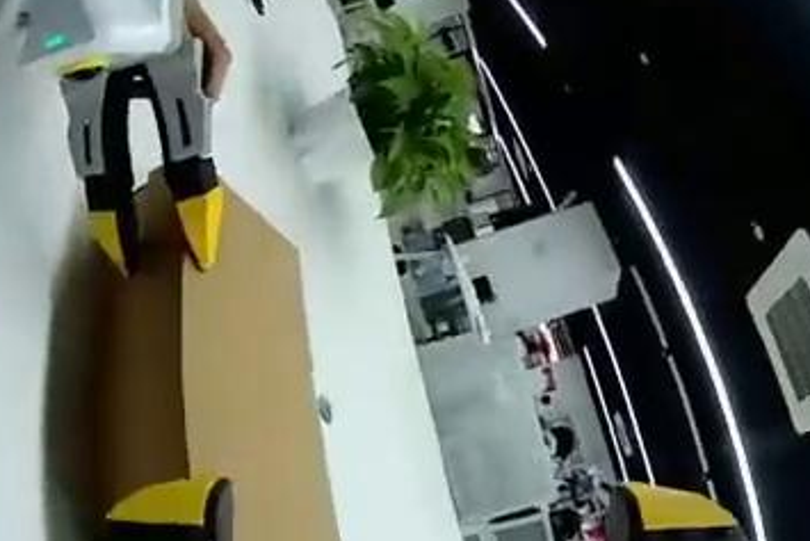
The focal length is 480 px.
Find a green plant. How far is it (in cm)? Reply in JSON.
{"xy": [409, 90], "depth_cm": 69.1}
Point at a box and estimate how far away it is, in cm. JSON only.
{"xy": [201, 366], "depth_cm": 24.4}
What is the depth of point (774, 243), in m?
2.255
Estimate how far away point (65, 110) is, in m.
0.289
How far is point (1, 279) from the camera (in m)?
0.207
